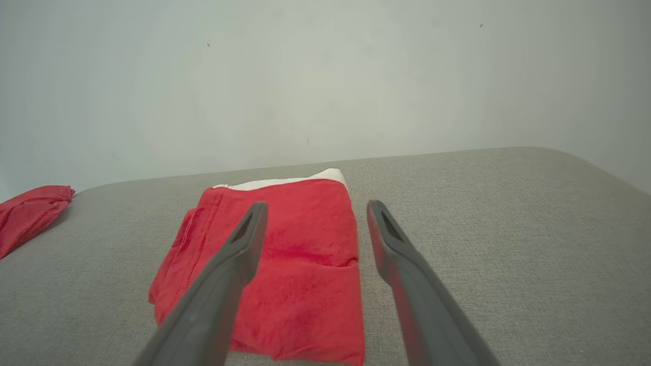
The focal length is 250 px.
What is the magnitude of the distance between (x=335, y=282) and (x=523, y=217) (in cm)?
22.2

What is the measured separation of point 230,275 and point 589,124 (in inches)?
31.46

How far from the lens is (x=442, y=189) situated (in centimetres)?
33.0

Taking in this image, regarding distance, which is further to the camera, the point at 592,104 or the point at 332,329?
the point at 592,104

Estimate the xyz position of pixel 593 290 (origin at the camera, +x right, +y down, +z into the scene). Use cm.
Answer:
(21.3, 7.1, 18.8)

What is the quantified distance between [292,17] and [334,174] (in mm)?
430

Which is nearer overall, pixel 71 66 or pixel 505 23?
pixel 505 23

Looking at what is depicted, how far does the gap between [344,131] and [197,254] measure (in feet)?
1.568

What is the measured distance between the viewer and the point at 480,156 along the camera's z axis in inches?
16.35

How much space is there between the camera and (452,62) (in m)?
0.516

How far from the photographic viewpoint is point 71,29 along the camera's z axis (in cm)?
56.4

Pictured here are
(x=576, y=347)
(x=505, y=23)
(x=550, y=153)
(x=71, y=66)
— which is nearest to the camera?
(x=576, y=347)

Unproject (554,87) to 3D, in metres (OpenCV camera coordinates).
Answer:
(0.487, -0.244, 0.511)

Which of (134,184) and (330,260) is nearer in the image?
(330,260)

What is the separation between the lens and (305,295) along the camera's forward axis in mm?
188

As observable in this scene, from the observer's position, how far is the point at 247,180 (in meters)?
0.436

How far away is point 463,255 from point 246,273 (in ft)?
0.709

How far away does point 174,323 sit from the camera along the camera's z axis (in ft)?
0.193

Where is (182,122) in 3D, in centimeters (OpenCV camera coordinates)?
(-37.5, -20.6, 64.4)

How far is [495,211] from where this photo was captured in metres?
0.279

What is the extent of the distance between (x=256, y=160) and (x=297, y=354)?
1.897ft

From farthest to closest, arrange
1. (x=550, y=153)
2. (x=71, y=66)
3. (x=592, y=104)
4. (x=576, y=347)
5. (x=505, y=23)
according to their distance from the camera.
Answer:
(x=71, y=66)
(x=592, y=104)
(x=505, y=23)
(x=550, y=153)
(x=576, y=347)

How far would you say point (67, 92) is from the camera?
2.110 ft
